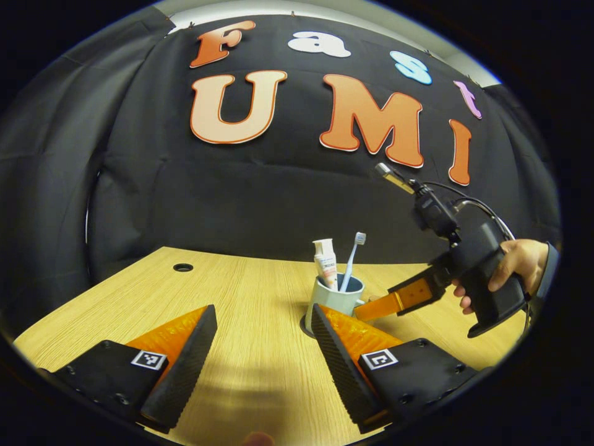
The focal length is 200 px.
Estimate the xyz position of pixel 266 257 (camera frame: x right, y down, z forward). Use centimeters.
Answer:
(-10.0, 13.5, 65.7)

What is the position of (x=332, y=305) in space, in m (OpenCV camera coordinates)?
(0.061, 0.147, 0.288)

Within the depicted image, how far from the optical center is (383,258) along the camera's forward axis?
2.384ft

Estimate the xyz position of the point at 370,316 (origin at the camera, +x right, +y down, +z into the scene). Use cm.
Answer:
(13.0, 17.3, 28.3)

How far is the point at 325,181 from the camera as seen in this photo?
0.60 meters

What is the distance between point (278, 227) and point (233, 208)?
15.9cm

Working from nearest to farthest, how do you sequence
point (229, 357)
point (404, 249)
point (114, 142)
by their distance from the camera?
point (229, 357) → point (114, 142) → point (404, 249)

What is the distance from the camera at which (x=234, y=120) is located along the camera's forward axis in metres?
0.51

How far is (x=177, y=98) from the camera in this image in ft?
1.50

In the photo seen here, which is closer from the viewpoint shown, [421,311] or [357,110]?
[421,311]

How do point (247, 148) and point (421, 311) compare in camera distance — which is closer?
point (421, 311)

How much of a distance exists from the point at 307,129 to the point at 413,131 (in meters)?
0.41

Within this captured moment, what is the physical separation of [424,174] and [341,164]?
360 millimetres

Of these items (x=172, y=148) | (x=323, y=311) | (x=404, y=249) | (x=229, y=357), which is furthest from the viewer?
(x=404, y=249)

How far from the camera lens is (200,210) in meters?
0.58

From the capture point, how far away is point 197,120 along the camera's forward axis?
1.610 ft

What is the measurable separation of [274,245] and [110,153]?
0.64 metres

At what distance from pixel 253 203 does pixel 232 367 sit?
49.9 cm

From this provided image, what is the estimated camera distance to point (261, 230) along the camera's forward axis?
62.3 centimetres

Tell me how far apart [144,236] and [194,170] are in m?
0.32

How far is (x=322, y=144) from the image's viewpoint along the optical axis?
22.20 inches

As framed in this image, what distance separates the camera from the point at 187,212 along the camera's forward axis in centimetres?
57.1

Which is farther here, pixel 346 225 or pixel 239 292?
pixel 346 225
